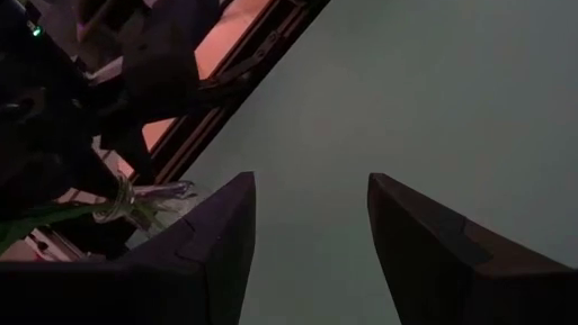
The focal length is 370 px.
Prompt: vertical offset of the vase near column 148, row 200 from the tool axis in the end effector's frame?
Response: 117 mm down

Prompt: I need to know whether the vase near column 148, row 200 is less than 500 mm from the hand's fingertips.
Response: yes

